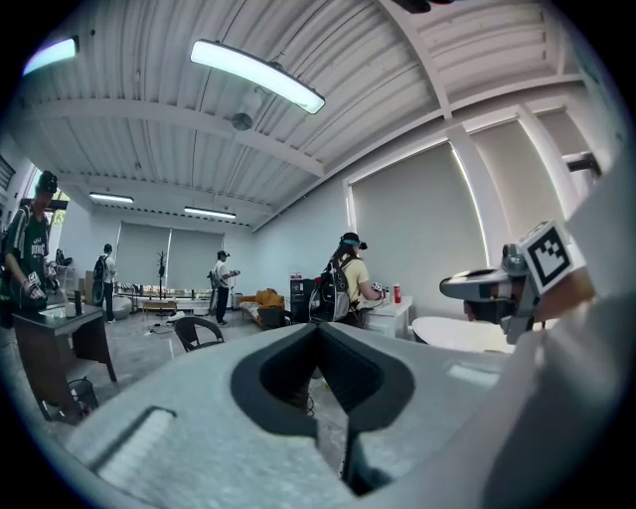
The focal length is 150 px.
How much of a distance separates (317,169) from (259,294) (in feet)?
11.100

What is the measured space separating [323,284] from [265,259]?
11.307 feet

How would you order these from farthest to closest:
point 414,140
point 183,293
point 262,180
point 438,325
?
point 183,293 → point 262,180 → point 414,140 → point 438,325

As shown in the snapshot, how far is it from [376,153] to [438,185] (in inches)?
37.37

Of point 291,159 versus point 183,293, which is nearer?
point 291,159

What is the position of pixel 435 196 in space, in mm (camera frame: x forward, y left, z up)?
(1394, -1319, 623)

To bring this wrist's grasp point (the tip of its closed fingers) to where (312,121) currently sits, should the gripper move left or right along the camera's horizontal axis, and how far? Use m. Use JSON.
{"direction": "left", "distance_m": 0.083}

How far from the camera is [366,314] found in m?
1.259

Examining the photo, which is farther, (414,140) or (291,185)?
(291,185)

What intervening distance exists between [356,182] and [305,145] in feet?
3.126

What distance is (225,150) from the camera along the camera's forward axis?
5.785 ft

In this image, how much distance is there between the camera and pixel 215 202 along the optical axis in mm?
2800

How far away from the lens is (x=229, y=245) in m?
4.042

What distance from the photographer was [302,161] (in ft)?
6.680

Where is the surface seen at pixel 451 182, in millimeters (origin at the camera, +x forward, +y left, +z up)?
(1253, -1465, 763)

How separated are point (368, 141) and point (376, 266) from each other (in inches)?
66.49

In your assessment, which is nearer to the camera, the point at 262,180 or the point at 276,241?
the point at 262,180

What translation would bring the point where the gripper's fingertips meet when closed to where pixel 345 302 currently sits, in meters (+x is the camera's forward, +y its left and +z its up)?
(0.934, -0.183, -0.316)

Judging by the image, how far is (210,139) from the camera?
1.504m

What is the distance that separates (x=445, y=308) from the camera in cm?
123.1

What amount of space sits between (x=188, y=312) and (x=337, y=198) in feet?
15.487

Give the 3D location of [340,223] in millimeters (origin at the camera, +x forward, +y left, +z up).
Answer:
(2279, -333, 437)

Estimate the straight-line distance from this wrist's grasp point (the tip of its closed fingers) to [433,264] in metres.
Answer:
1.768

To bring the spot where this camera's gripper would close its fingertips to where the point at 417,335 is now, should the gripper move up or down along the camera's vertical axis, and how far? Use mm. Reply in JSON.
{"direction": "down", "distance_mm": 513}

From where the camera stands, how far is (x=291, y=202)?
3.158 m

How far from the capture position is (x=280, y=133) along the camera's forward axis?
1.638 metres

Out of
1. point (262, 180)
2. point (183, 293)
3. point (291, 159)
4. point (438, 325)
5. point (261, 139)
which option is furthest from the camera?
point (183, 293)
